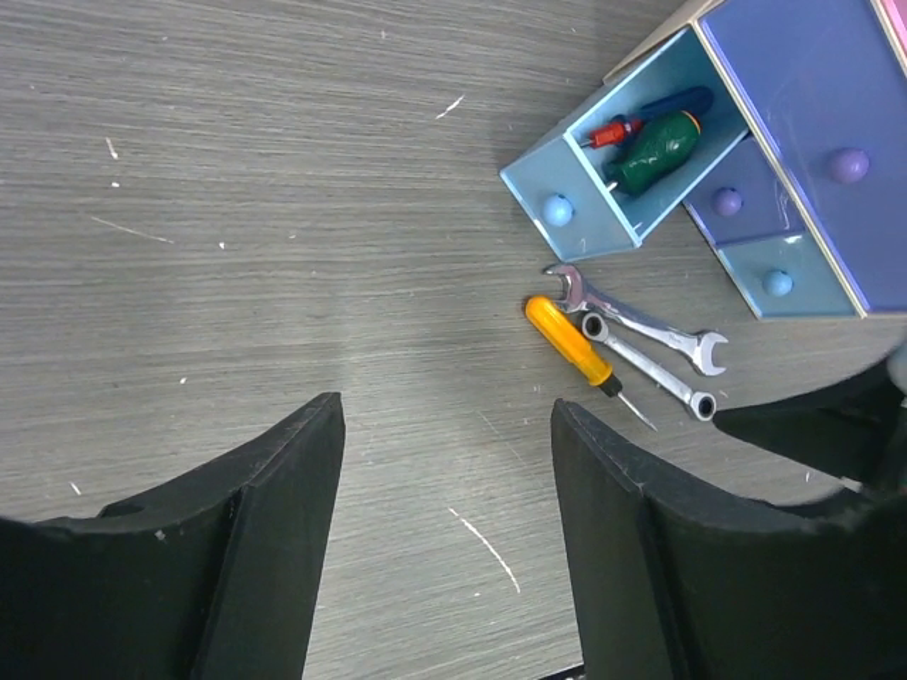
If the green-handled screwdriver at pixel x=662, y=148 were shoved to the left across the picture, would it head toward the edge or the middle? Answer: the middle
To centre the purple-blue drawer at pixel x=814, y=67 by extending the frame, which side should I extend, left or right? Answer: right
In a sideways sweep starting at the far right edge of the camera view, does the gripper line up with the orange-handled screwdriver at pixel x=543, y=312 after or before its current spot? Answer: before
To grab the orange-handled screwdriver at pixel x=543, y=312, should the gripper head right or left in the camera's view? Answer: right
Which way should the camera turn, right or left, for the green-handled screwdriver at pixel x=662, y=148 to still be visible after whatever is at the centre of the current view has left the frame? Answer: right
